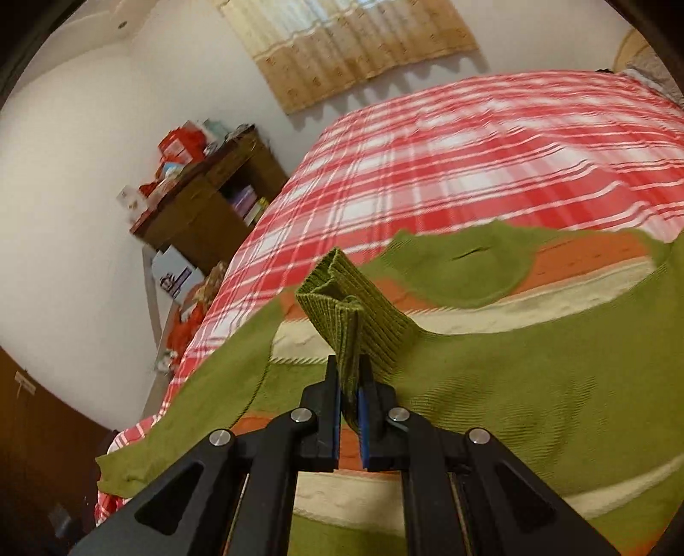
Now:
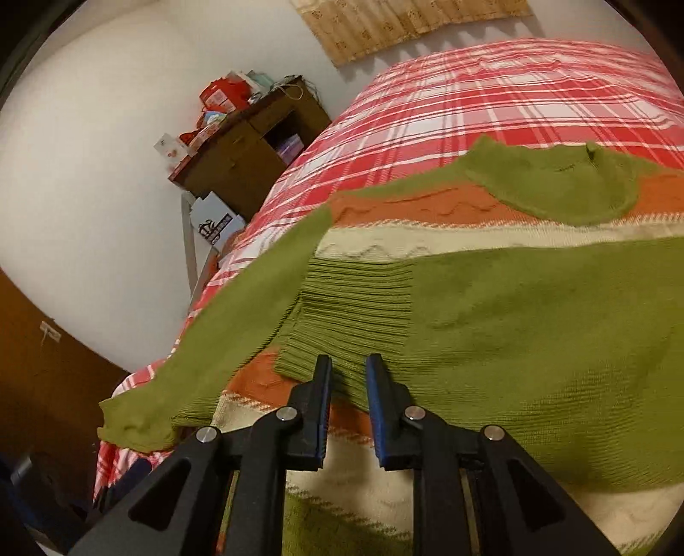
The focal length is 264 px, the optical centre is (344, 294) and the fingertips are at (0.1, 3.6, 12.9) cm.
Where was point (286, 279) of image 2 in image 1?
[253, 360]
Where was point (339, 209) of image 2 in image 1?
[288, 305]
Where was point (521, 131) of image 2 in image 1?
[439, 212]
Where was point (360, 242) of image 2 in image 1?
[305, 335]
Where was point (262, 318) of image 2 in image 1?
[239, 391]
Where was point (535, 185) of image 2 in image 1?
[440, 274]
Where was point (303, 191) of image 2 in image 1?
[259, 275]
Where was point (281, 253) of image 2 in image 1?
[248, 340]
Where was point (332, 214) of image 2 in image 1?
[283, 309]
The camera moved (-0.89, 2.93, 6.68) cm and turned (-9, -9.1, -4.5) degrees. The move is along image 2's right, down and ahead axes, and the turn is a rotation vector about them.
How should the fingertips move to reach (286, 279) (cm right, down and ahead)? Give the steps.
Same point in image 1: (253, 360)
Lens distortion: too large to triangulate
Depth by eye ≈ 17.4 cm
Right of the camera = (x - centre x) · depth / focal length = (286 - 344) · 17.4 / 264 = -3.8 cm
Down from the camera = (y - centre y) · depth / focal length = (279 - 294) · 17.4 / 264 = -1.0 cm
Offset = (right, down, depth) - fingertips = (-3.8, -1.0, 17.4) - (0.1, 3.6, 12.9) = (-3.9, -4.6, 4.5) cm
Between the fingers? no
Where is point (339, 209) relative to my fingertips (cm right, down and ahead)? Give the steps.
Same point in image 1: (288, 305)
Lens distortion: small
Without the rotation = (288, 305) rotated by (9, 9.1, 4.5) degrees = (331, 261)
Shift in y = 261 - 209 = 52 px
Pixels from centre = 261 - 294 = -33 px
Depth = (focal length · move down - pixels from centre · move ahead) / shift = (264 · 2.93 - (-33) · 6.68) / 52 = (773.52 - (-220.44)) / 52 = 993.96 / 52 = 19.1 cm
Right of the camera ≈ -0.4 cm
Down from the camera ≈ -6.4 cm
Offset = (right, down, depth) - fingertips = (-0.4, -6.4, 19.1) - (0.1, 3.6, 12.9) = (-0.5, -10.0, 6.2) cm
Between the fingers? no
